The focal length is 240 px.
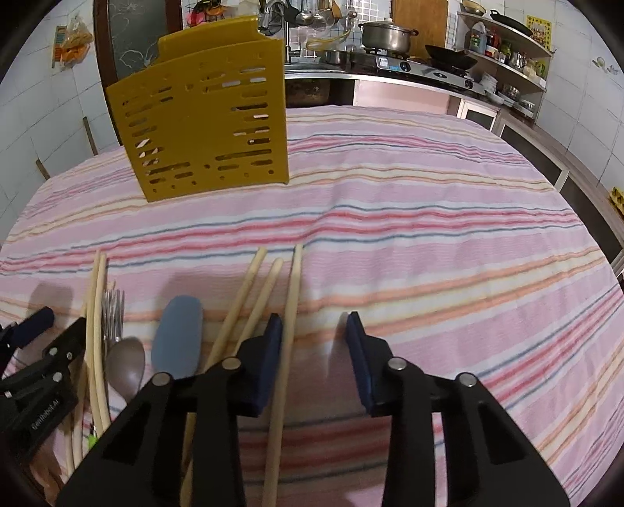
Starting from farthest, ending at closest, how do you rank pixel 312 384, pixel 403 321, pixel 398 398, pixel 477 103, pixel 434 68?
1. pixel 477 103
2. pixel 434 68
3. pixel 403 321
4. pixel 312 384
5. pixel 398 398

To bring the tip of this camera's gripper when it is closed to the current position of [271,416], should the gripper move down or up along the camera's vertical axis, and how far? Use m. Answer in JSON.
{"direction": "down", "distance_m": 0.038}

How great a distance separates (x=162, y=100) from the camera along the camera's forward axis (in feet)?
0.427

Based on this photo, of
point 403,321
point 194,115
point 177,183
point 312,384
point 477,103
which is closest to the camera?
point 312,384

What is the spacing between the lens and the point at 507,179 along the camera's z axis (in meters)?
0.234

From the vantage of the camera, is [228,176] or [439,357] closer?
[439,357]

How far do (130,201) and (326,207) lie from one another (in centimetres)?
20.8

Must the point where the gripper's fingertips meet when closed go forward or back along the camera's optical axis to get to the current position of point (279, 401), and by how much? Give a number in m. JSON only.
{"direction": "back", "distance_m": 0.032}

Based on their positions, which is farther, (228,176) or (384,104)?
(384,104)

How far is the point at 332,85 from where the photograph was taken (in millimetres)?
854

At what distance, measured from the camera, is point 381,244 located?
0.160 m

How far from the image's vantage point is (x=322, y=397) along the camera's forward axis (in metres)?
0.100

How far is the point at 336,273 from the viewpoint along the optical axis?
0.475 ft

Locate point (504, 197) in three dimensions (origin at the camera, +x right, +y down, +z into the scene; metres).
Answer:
(0.221, -0.067, 0.206)

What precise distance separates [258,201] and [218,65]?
4.60 inches

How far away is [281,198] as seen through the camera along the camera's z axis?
191 millimetres

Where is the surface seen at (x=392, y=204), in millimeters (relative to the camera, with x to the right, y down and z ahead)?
(65, -42, 186)

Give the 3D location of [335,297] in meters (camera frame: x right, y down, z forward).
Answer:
(0.013, 0.023, 0.135)

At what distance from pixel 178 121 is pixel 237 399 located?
196mm

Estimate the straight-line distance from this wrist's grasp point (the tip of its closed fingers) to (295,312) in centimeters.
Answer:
1.2

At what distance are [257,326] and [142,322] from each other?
7.8 centimetres

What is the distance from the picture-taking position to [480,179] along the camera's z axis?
0.227 meters

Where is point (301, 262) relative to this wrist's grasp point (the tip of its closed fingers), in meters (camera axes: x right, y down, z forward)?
(-0.008, -0.033, 0.021)

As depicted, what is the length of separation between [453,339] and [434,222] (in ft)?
0.315

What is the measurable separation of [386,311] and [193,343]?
107mm

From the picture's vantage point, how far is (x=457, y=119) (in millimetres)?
363
